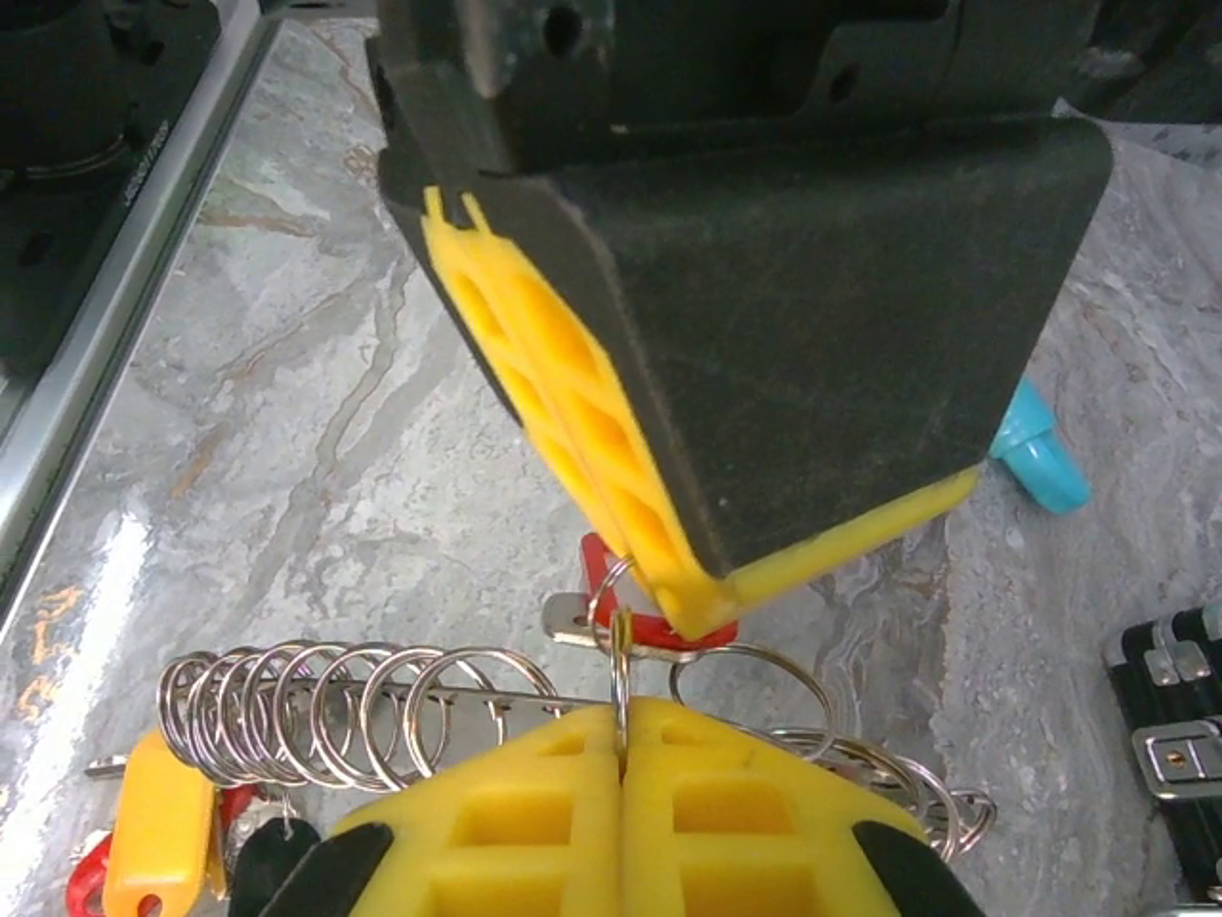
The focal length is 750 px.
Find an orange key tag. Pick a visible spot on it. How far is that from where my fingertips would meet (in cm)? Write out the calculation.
Where the fingertips would meet: pixel (622, 741), depth: about 9.3 cm
Orange key tag: pixel (163, 841), depth: about 18.3 cm
Ahead = object depth - fingertip depth = 18.3 - 9.3 = 9.0 cm
Right of the fingertips: about -11.2 cm
Down from the fingertips: about 5.9 cm
Straight-line distance = sqrt(ahead^2 + right^2 + down^2) = sqrt(9.0^2 + (-11.2)^2 + 5.9^2) = 15.5 cm
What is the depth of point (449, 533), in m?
0.257
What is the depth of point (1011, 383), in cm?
7.7
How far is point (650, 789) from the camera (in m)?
0.069
